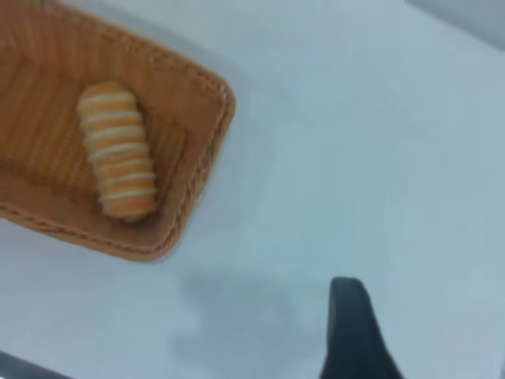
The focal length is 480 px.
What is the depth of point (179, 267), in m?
0.538
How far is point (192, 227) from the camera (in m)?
0.548
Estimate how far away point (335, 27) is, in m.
0.619
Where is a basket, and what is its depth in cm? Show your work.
Pixel: (196, 157)
Endpoints: (46, 234), (127, 31)
Size in pixels = sqrt((127 - 46)^2 + (234 - 31)^2) = 219 px
Real size: about 21.4 cm
Depth = focal length * real size / size in pixels = 480 * 21.4 / 219 = 46.9 cm
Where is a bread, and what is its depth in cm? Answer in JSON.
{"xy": [117, 149], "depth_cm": 49.3}
